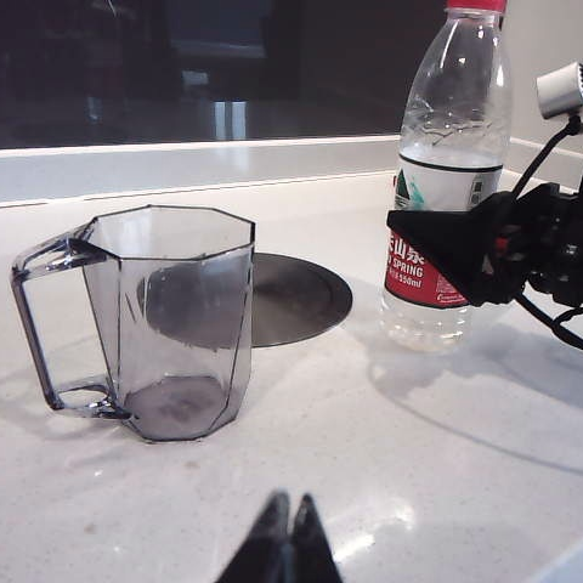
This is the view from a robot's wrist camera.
How far is the flat dark round disc at [299, 299] from where the fingertips are?
A. 27.9 inches B. 13.7 inches C. 116.0 inches D. 56.9 inches
B.
